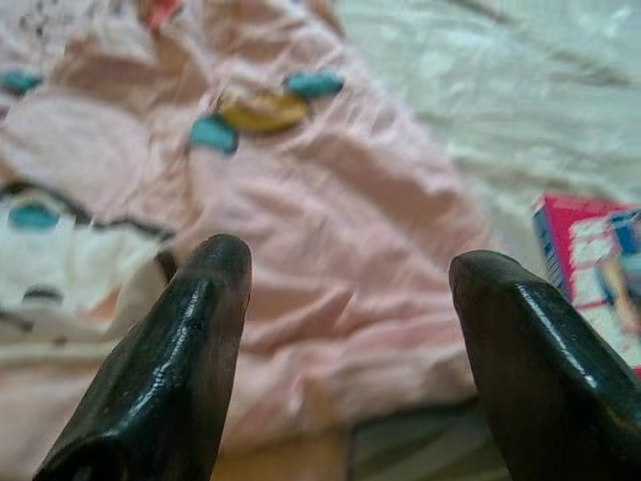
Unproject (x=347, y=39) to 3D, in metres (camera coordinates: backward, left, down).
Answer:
(-0.502, -0.029, -0.255)

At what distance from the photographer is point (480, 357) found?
9.0 cm

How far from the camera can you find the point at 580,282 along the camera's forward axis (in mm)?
282

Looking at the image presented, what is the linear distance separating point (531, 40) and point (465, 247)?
471mm

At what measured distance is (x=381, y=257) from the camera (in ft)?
0.780

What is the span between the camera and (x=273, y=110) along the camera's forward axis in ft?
0.978

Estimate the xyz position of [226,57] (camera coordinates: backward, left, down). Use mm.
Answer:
(-358, 86, -166)

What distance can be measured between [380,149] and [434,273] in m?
0.094

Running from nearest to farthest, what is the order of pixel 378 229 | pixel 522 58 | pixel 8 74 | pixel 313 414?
pixel 313 414 < pixel 378 229 < pixel 8 74 < pixel 522 58

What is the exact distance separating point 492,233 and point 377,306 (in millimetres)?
93

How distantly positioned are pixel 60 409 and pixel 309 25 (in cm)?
34.6

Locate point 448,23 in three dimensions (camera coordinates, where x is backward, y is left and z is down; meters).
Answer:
(-0.566, -0.176, -0.312)

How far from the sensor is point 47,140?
29.3 cm

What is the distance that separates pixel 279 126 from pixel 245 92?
5.8 centimetres

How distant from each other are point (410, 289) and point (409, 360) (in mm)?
52

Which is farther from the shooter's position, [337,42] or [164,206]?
[337,42]

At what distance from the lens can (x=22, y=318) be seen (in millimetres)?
199

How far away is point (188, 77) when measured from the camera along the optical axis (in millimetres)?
347

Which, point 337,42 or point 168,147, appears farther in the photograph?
point 337,42

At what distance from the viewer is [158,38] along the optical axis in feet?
1.209

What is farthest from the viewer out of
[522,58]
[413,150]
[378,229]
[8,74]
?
[522,58]

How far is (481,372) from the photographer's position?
9.0 centimetres
